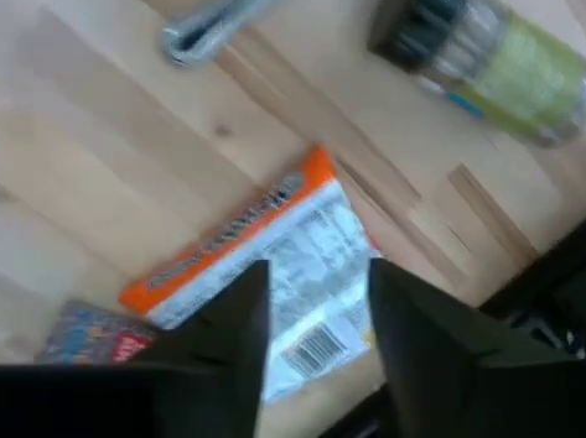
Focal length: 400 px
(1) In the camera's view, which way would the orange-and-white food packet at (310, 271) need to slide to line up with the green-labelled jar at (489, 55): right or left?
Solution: right
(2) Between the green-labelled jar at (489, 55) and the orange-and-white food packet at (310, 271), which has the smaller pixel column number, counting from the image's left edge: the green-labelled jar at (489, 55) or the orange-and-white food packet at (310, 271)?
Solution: the orange-and-white food packet
